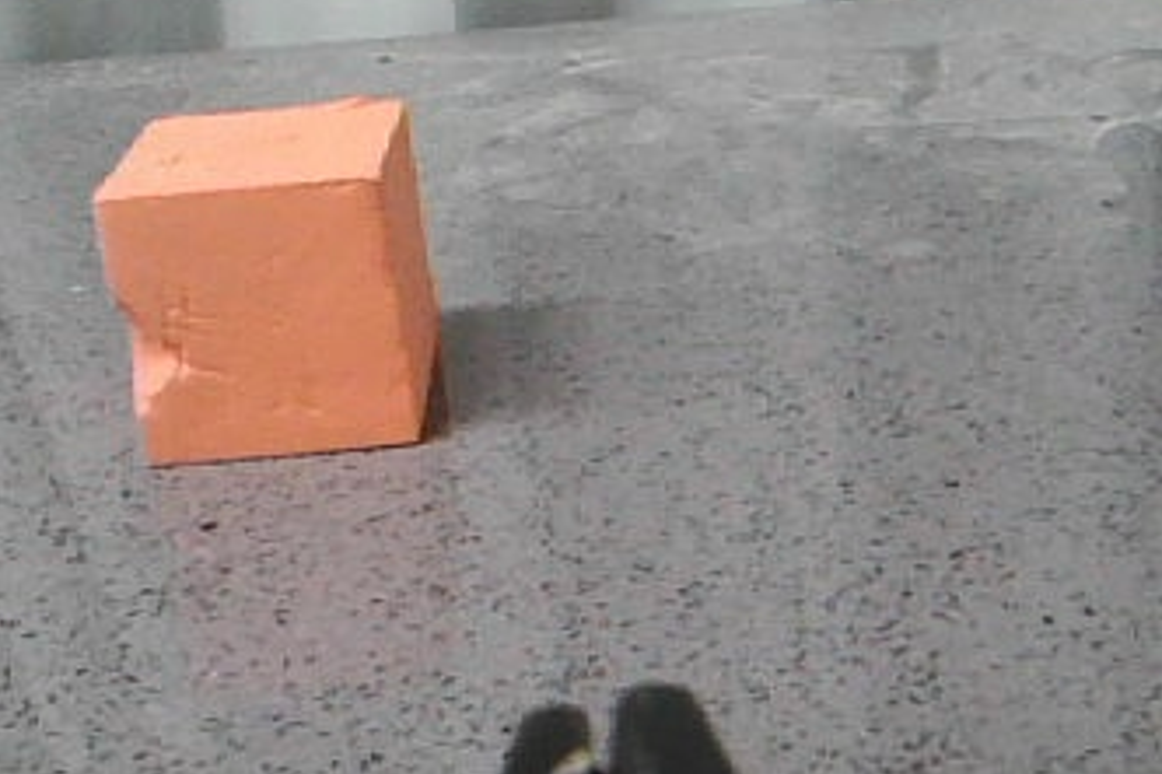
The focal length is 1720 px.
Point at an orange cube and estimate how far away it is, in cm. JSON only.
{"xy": [264, 229], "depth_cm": 35.2}
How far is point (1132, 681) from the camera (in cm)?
27.5
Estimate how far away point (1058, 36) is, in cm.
63.9
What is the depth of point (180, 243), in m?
0.353
